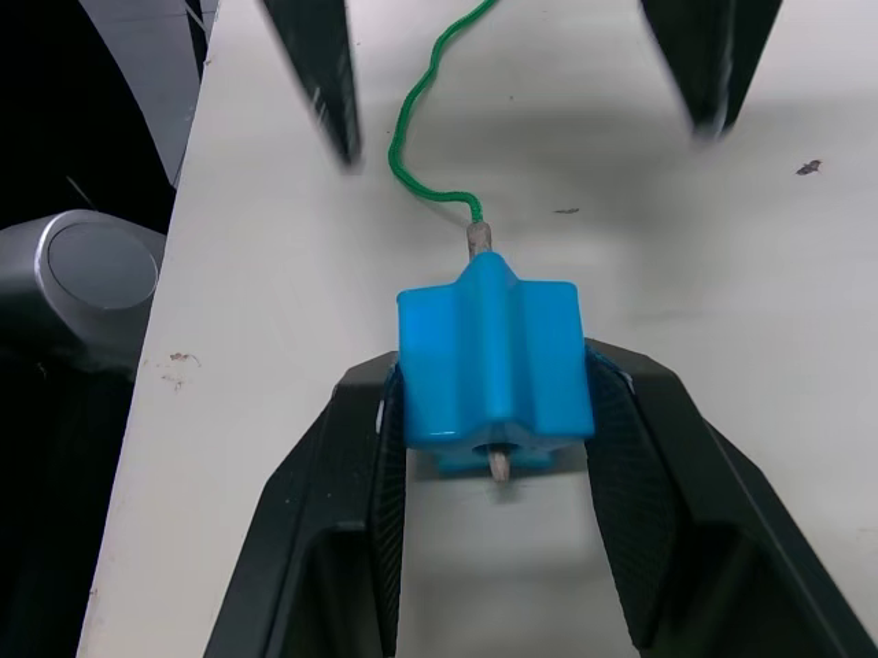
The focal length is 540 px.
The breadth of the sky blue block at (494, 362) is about 3.0 cm.
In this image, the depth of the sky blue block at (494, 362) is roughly 7.9 cm.
